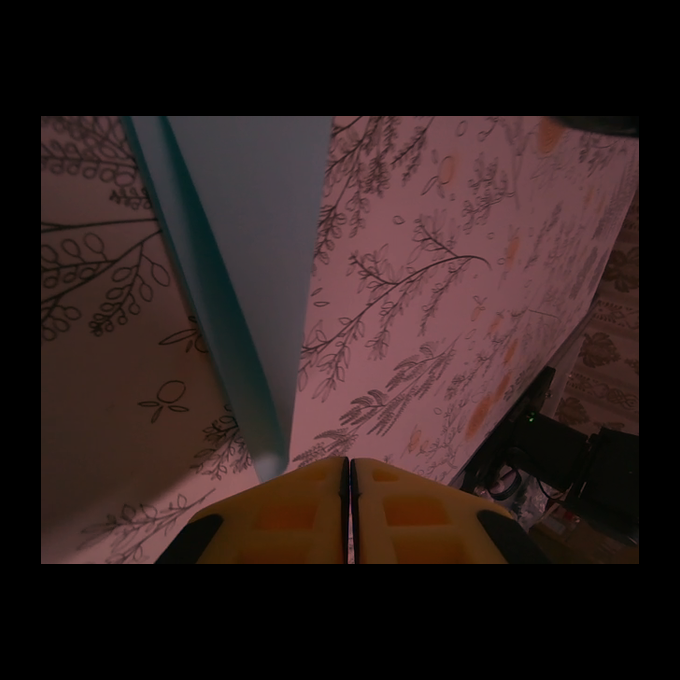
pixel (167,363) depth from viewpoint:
7.5 centimetres.
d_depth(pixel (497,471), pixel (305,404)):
24.4 centimetres.
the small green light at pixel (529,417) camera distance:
37.0 centimetres.
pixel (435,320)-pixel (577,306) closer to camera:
Pixel (435,320).
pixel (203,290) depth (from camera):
7.4 centimetres.
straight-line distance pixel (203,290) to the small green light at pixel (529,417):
37.9 centimetres.
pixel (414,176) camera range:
11.2 centimetres.
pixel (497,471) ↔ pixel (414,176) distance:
33.3 centimetres.
